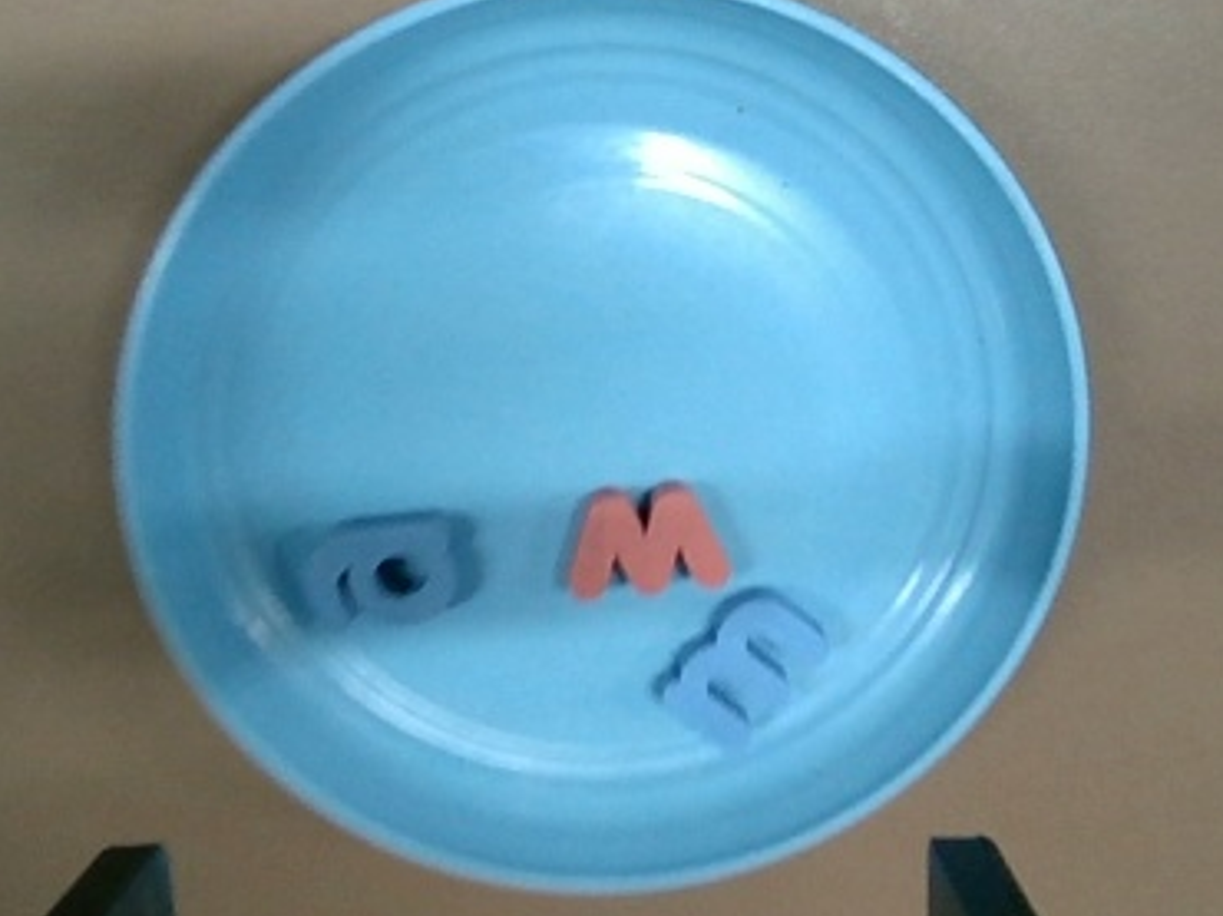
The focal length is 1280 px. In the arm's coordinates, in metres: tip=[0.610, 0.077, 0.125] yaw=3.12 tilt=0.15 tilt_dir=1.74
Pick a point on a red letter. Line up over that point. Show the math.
Red letter: at (646, 543)
Where the gripper would land: (567, 519)
Offset right in the image ≈ 0.017 m
Offset up in the image ≈ -0.005 m
Image right, in the arm's axes = (cos(yaw), sin(yaw)) = (cos(3.12), sin(3.12)) = (-1.000, 0.022)
Image up, in the arm's axes = (-sin(yaw), cos(yaw)) = (-0.022, -1.000)
Move = offset right × image right + offset up × image up = 0.017 × (-1.000, 0.022) + (-0.005) × (-0.022, -1.000) = (-0.017, 0.005) m
New position = tip + move = (0.610, 0.077) + (-0.017, 0.005) = (0.593, 0.082) m
Distance to move = √((-0.017)² + 0.005²) = 0.018 m
Lined up before the move (within 0.02 m)? 0.018 < 0.02, so yes
